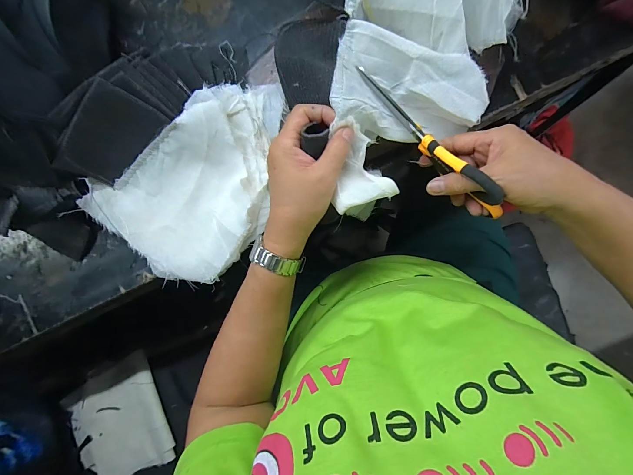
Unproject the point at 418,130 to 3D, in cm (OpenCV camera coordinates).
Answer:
(10.4, -10.9, 29.5)

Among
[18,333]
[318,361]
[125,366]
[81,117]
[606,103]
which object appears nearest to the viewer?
[318,361]

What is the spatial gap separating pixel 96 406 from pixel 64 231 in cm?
49.4

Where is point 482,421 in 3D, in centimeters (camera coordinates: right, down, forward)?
(10.0, 11.1, 17.5)

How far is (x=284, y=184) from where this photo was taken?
0.851 feet

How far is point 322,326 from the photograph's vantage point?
0.319m

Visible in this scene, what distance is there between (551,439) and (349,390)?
11.7cm

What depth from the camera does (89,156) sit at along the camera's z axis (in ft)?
1.036

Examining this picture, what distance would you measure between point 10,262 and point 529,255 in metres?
0.819

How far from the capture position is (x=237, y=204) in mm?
324

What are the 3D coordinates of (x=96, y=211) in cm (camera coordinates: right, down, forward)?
(-25.4, -3.0, 33.5)

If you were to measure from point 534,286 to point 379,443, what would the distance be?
50.9 cm

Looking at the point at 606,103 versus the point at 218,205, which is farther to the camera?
the point at 606,103

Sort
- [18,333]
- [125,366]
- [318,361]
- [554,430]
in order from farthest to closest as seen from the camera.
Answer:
[125,366] > [18,333] > [318,361] > [554,430]

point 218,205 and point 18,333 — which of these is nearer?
point 218,205

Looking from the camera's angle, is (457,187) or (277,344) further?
(277,344)

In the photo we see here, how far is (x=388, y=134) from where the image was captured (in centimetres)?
30.1

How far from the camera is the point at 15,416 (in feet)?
2.114

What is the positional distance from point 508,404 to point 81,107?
0.428 meters

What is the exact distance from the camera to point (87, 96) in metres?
0.281

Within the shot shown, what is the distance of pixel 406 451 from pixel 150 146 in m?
0.361

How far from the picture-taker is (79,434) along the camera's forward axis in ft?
2.061

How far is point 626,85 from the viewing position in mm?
992
